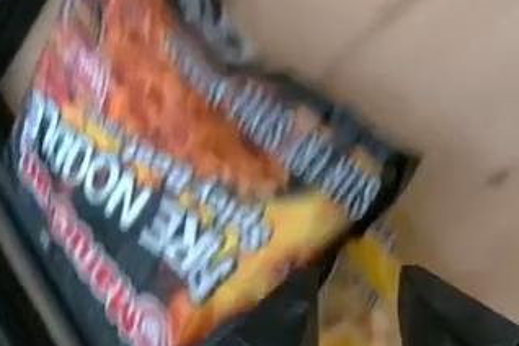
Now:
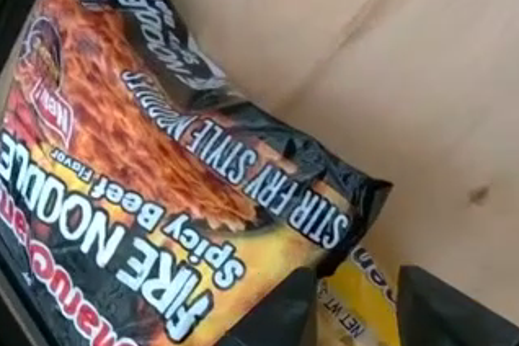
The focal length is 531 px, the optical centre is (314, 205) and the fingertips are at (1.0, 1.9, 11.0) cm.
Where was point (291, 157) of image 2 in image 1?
[327, 125]
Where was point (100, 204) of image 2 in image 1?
[129, 165]
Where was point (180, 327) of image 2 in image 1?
[201, 289]
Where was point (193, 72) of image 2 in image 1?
[228, 43]
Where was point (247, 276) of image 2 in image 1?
[273, 240]
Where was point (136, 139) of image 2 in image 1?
[172, 102]
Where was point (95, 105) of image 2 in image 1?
[133, 67]
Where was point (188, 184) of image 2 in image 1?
[222, 147]
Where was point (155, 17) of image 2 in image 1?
out of view
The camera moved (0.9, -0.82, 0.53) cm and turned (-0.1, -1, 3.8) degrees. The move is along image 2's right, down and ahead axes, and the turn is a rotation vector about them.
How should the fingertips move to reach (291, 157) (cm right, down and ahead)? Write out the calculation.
Same point in image 1: (327, 125)
Lens distortion: small
With the camera's turn undone = (327, 125) rotated by (0.1, 1, -3.8) degrees = (331, 123)
Shift in x = 331 - 291 = 40 px
Pixels from centre = 331 - 314 = 17 px
Depth = (focal length * move right - pixels from centre * move ahead) / shift = (531 * 0.9 - 17 * 0.53) / 40 = (477.9 - 9.01) / 40 = 468.89 / 40 = 11.7 cm
Right of the camera = (x - centre x) * depth / focal length = (291 - 314) * 11.7 / 531 = -0.5 cm
Down from the camera = (y - centre y) * depth / focal length = (157 - 205) * 11.7 / 531 = -1.1 cm
From the fingertips = (right, down, depth) - fingertips = (-0.5, -1.1, 11.7) - (1.0, 1.9, 11.0) = (-1.5, -3.0, 0.7) cm
Between the fingers? no
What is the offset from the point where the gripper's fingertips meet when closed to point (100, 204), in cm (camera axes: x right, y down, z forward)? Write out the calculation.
Same point in image 1: (129, 165)
Lens distortion: small
With the camera's turn undone = (129, 165) rotated by (0.1, 1, -3.8) degrees = (137, 176)
Shift in x = 137 - 100 = 37 px
Pixels from centre = 137 - 314 = -177 px
Depth = (focal length * move right - pixels from centre * move ahead) / shift = (531 * 0.9 - (-177) * 0.53) / 37 = (477.9 - (-93.81)) / 37 = 571.71 / 37 = 15.5 cm
Right of the camera = (x - centre x) * depth / focal length = (100 - 314) * 15.5 / 531 = -6.2 cm
Down from the camera = (y - centre y) * depth / focal length = (204 - 205) * 15.5 / 531 = 0.0 cm
From the fingertips = (right, down, depth) - fingertips = (-6.2, 0.0, 15.5) - (1.0, 1.9, 11.0) = (-7.2, -1.9, 4.5) cm
Between the fingers? no
